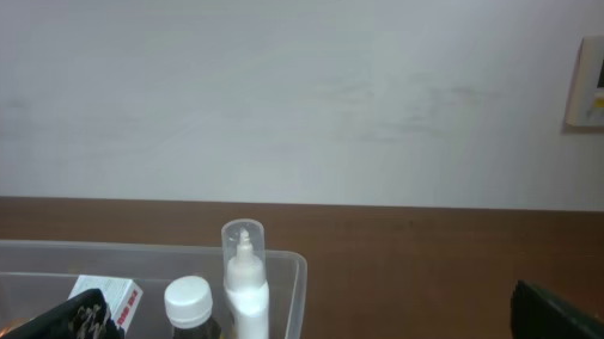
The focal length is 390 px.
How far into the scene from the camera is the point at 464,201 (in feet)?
2.09

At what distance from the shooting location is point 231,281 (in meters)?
0.28

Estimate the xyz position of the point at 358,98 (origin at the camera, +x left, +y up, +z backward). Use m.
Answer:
(-0.086, 0.109, -0.600)

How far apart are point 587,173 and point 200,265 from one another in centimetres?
60.1

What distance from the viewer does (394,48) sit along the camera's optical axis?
571mm

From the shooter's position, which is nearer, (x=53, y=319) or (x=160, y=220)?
(x=53, y=319)

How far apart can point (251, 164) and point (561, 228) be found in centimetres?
47.8

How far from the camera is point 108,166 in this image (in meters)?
0.67

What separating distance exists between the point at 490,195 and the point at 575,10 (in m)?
0.29

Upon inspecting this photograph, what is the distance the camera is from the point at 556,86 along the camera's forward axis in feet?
1.86

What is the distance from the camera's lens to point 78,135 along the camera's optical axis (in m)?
0.66

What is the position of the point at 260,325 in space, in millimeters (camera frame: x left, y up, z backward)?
(30, -111, -276)

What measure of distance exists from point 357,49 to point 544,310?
0.54 meters

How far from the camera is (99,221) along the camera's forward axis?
1.990 feet

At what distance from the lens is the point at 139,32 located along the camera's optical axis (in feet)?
1.95

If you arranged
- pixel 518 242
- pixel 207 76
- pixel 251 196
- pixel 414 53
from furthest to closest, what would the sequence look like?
pixel 251 196
pixel 207 76
pixel 414 53
pixel 518 242

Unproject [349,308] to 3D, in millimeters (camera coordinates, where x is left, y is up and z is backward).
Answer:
(-50, -147, -411)

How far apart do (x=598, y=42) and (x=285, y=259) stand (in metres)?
0.54

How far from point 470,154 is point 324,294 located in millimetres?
341

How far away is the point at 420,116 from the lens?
0.60 meters

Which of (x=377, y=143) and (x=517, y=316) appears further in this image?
(x=377, y=143)

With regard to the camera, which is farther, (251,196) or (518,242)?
(251,196)

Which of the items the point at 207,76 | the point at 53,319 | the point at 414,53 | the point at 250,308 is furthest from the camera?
the point at 207,76
